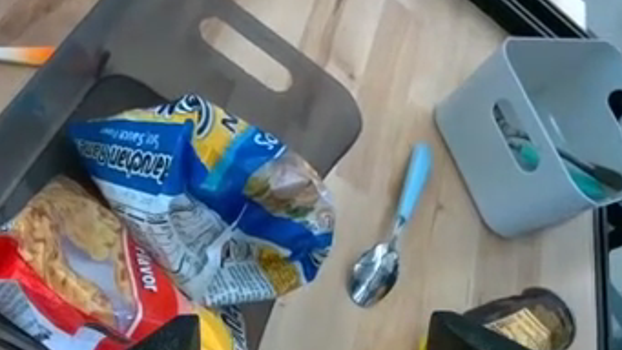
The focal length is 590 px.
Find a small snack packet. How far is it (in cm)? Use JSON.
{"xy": [219, 201], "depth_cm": 22.1}
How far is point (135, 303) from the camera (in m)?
0.189
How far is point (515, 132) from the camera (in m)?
0.428
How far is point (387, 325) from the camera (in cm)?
37.8
